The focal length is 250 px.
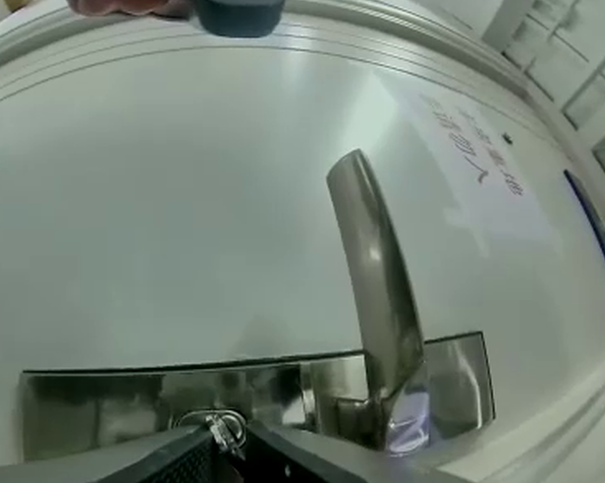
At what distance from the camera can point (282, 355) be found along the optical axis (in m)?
0.137

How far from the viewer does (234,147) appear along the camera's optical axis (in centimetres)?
22.0

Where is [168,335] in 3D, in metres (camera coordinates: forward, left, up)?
(0.124, 0.077, -0.054)

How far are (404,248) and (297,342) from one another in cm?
12.0

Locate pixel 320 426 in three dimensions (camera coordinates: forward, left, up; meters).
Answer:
(0.113, -0.016, -0.096)

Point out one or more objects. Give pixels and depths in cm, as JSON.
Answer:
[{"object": "steel lock plate", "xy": [104, 398], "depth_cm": 8.9}, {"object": "lever handle", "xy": [371, 274], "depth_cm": 10.6}]

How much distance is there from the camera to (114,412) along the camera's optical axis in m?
0.086

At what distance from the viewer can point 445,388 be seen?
0.151 m

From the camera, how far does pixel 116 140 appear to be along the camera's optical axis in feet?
0.648

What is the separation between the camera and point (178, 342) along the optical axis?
0.124m

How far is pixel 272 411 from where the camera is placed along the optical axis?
0.366ft

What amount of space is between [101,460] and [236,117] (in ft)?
0.919

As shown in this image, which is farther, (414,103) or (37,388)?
(414,103)

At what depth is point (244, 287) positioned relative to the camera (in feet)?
0.506

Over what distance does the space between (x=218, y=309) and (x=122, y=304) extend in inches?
2.50

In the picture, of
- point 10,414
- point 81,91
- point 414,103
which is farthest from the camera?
point 414,103

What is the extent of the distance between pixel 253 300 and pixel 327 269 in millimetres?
57

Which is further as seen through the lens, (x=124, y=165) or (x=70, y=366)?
(x=124, y=165)
